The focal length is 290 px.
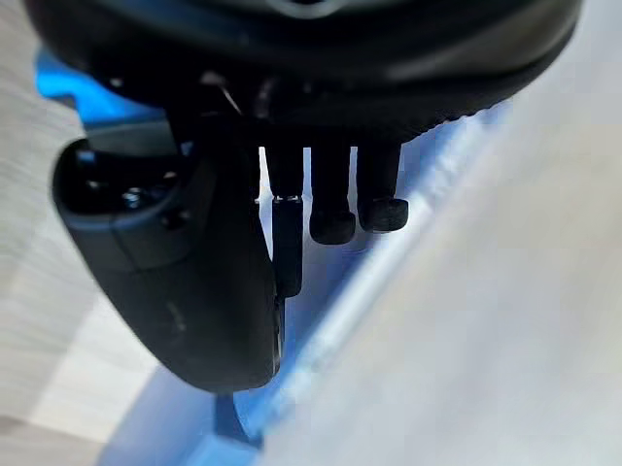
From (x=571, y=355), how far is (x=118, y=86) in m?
0.16

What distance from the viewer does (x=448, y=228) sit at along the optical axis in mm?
157

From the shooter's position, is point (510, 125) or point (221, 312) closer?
point (221, 312)

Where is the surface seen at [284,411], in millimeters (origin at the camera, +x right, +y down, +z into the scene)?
(-20, 110, 184)

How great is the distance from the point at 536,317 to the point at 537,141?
83mm

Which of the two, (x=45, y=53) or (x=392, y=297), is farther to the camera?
(x=392, y=297)

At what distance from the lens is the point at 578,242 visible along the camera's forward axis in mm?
118

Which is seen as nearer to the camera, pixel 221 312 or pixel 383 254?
pixel 221 312

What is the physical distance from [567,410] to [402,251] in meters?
0.09

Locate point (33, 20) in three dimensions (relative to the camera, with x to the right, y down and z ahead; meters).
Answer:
(-0.041, -0.032, 0.041)

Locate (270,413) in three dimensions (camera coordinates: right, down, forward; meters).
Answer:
(-0.029, 0.111, 0.184)

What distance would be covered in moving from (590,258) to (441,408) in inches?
3.46

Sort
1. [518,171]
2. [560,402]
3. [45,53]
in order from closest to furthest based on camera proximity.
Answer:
[45,53]
[560,402]
[518,171]

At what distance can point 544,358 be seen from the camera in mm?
114

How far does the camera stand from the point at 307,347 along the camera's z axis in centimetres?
17.2

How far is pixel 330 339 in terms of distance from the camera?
0.566 feet

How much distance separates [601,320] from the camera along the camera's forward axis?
0.11m

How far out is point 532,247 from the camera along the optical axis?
12.9 centimetres

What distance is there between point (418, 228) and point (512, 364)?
0.250 feet

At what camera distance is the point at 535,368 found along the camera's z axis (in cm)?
11.5

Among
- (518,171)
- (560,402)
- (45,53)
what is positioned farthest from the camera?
(518,171)

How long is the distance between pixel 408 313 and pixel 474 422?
2.10 inches

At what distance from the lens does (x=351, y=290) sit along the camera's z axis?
16.7 centimetres
